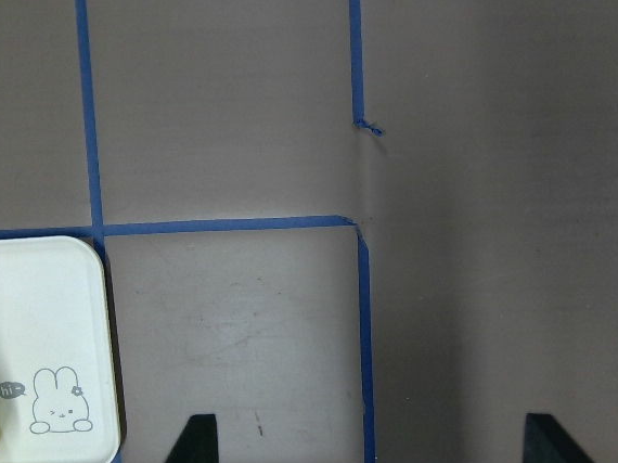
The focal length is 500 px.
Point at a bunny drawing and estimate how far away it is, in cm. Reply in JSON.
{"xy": [60, 407], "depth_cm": 46.9}
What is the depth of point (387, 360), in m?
0.47
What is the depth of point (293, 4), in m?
0.44
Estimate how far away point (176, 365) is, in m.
0.47
